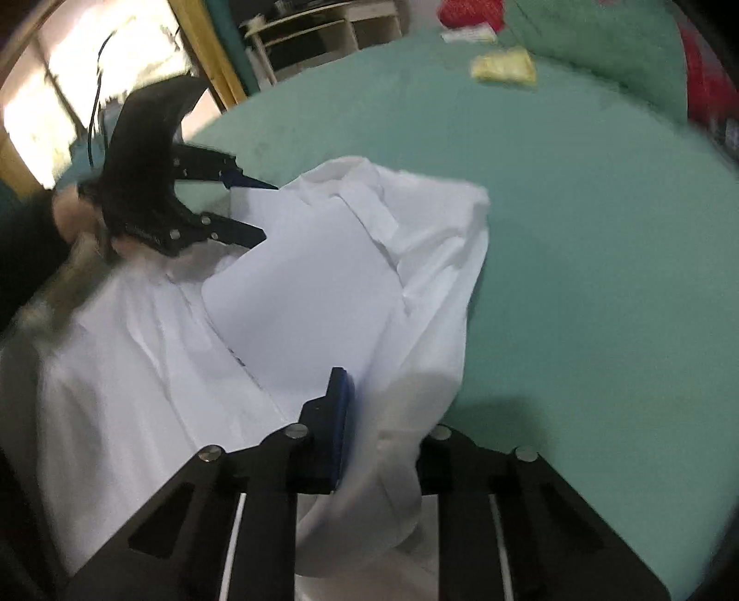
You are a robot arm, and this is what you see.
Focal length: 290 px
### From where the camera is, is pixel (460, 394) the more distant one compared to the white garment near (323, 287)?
no

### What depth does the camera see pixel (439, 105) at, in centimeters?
approximately 30.6 centimeters

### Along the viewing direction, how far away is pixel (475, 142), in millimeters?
approximately 243 millimeters

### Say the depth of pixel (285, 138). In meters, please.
approximately 0.344 meters

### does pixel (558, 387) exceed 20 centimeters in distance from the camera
no

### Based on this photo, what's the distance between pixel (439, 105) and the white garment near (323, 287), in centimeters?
approximately 31.8 centimeters

